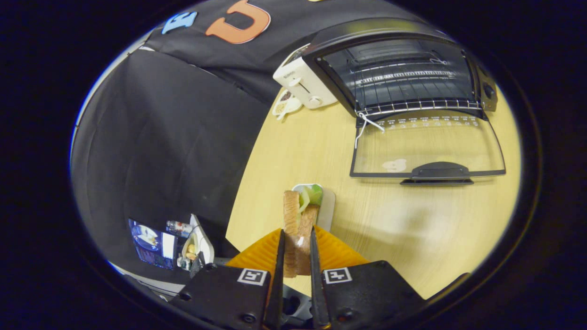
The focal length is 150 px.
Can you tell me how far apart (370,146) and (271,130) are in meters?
0.363

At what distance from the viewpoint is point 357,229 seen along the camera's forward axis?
0.209 m

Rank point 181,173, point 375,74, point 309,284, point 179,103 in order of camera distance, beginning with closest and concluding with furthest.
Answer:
point 309,284
point 375,74
point 179,103
point 181,173

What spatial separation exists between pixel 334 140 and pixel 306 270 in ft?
0.946

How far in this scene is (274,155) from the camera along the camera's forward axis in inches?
17.76

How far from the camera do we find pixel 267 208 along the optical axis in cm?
37.4

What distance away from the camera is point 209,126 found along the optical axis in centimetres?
74.9

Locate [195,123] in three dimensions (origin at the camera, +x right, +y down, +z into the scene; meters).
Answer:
(-0.535, -0.265, 0.699)

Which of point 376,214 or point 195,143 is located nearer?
point 376,214

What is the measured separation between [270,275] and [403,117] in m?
0.325

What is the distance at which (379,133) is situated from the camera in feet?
0.834

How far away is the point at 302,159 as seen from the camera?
14.46 inches

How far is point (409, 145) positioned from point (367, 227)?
0.557ft

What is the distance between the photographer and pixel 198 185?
80.1 centimetres

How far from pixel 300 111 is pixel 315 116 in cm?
8.0

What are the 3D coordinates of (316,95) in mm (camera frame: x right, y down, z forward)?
(55, -201, 350)

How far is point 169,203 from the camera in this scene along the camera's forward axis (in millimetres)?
697

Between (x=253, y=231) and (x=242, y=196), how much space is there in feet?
0.507

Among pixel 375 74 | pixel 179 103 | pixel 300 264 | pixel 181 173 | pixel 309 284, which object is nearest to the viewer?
pixel 300 264

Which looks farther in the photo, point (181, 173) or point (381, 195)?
point (181, 173)

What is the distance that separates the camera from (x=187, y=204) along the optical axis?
77.4 cm

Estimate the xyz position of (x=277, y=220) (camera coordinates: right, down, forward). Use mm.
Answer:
(-38, 146, 333)

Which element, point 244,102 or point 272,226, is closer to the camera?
point 272,226
